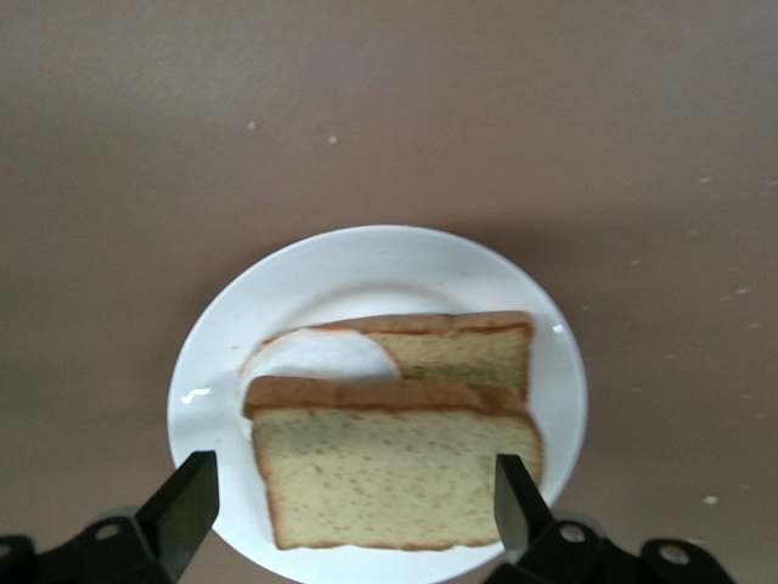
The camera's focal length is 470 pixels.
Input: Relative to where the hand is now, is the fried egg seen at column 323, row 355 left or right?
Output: left
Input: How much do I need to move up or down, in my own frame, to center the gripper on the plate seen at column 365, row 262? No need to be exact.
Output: 7 cm up
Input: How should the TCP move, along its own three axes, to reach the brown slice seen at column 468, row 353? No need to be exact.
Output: 5 cm to the right / 2 cm up / 8 cm forward
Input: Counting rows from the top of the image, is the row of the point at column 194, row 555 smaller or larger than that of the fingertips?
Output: larger
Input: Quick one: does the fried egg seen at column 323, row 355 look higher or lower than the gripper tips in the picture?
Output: higher
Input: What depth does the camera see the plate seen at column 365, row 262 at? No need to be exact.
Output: 24 cm
